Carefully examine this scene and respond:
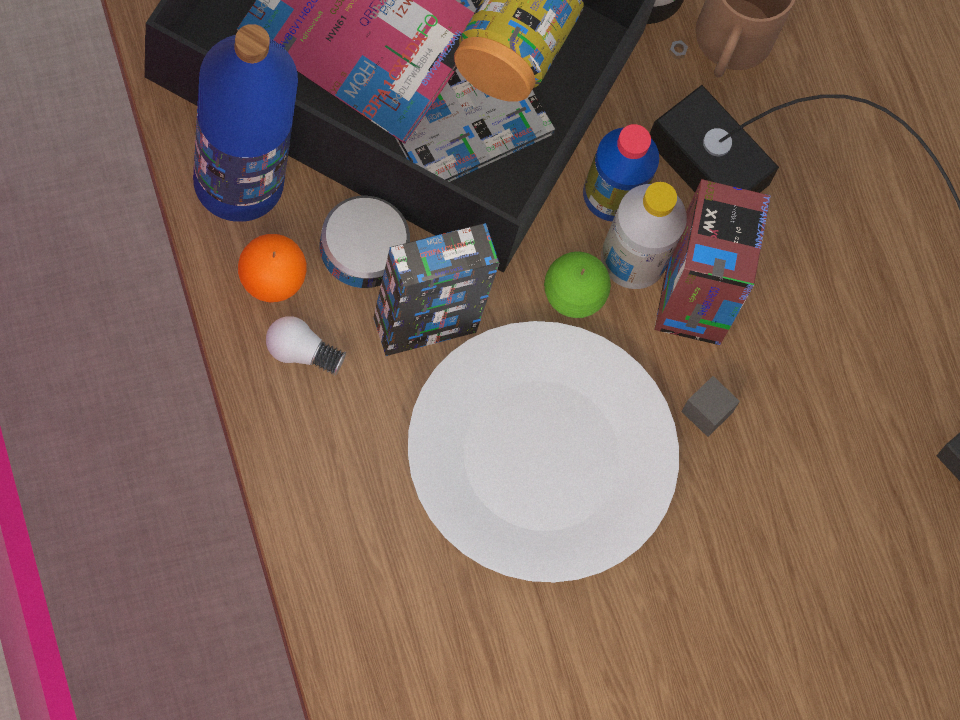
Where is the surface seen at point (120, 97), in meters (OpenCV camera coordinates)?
(-0.429, -0.313, 3.531)

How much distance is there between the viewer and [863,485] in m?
2.83

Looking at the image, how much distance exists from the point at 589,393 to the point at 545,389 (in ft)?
0.14

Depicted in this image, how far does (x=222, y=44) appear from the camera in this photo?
2.63 m

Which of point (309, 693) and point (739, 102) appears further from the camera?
point (739, 102)

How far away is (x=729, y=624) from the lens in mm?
2767

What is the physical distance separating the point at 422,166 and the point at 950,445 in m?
0.57

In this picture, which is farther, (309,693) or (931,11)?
(931,11)

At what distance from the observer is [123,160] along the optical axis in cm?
350.4

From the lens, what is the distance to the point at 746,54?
115.26 inches

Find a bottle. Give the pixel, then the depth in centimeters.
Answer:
(643, 235), 276.1 centimeters

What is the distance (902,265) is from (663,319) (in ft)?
0.85

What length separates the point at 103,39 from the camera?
3554 millimetres

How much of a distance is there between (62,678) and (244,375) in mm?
515

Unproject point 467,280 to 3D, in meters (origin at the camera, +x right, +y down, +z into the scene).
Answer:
(-0.011, -0.072, 2.681)

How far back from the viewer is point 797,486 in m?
2.82

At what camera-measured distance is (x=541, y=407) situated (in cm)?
281.3

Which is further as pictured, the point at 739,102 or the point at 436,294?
the point at 739,102
